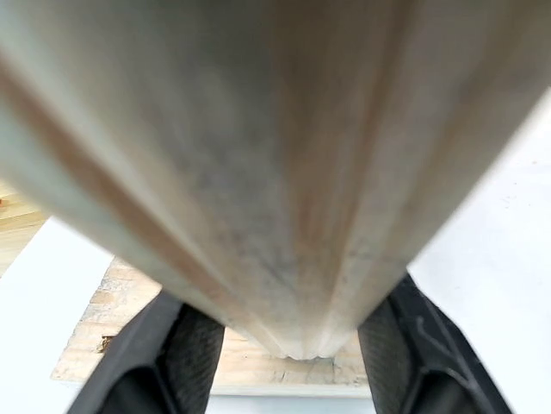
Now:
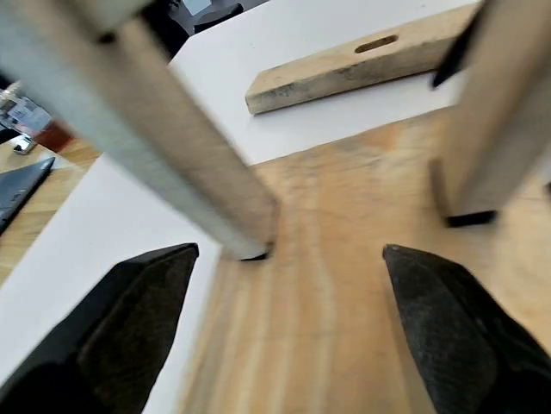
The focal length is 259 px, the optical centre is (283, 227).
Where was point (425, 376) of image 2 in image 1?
on the gripper
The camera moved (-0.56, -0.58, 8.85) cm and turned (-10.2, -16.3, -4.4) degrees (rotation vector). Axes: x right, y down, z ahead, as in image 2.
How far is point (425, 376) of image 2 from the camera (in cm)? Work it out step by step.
Same point in image 1: it moves with the camera, so can't triangulate
Depth by eye ≈ 7.2 cm
